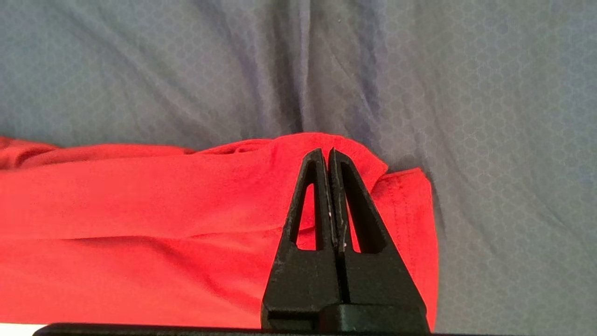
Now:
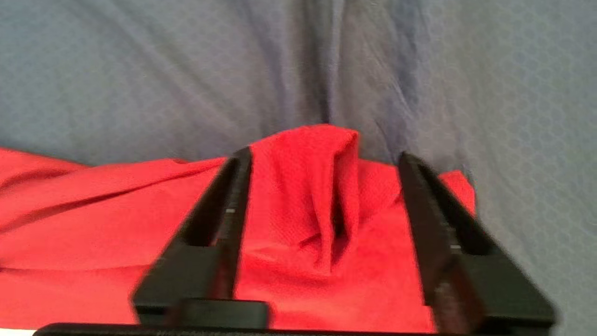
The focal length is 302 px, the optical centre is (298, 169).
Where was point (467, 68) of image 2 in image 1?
[424, 75]
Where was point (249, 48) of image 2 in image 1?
[229, 63]
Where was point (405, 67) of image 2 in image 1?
[368, 77]
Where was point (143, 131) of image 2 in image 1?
[138, 140]
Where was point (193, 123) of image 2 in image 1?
[182, 131]
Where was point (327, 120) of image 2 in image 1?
[300, 126]
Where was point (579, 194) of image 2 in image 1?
[532, 188]
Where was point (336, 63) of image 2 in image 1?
[306, 75]
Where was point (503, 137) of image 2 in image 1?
[461, 138]
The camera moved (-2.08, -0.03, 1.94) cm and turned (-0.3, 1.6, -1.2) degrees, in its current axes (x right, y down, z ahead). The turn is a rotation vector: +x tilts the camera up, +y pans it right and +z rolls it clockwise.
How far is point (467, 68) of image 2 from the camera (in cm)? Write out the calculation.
In image 1: (424, 75)
Lens distortion: small
Without the rotation = (424, 75) rotated by (0.3, -1.6, 1.2) degrees = (416, 77)
Parallax in x = 416 − 467 = -51 px
Pixels from centre = 416 − 298 = 118 px
Depth = (focal length × move right − pixels from centre × move ahead) ÷ parallax = (302 × (-2.08) − 118 × 1.94) ÷ (-51) = (-628.16 − 228.92) ÷ (-51) = -857.08 ÷ (-51) = 16.8 cm
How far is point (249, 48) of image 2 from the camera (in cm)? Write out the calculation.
In image 1: (229, 63)
Lens distortion: small
Without the rotation = (229, 63) rotated by (0.3, -1.6, 1.2) degrees = (222, 59)
Parallax in x = 222 − 249 = -27 px
Pixels from centre = 222 − 298 = -76 px
Depth = (focal length × move right − pixels from centre × move ahead) ÷ parallax = (302 × (-2.08) − (-76) × 1.94) ÷ (-27) = (-628.16 − (-147.44)) ÷ (-27) = -480.72 ÷ (-27) = 17.8 cm
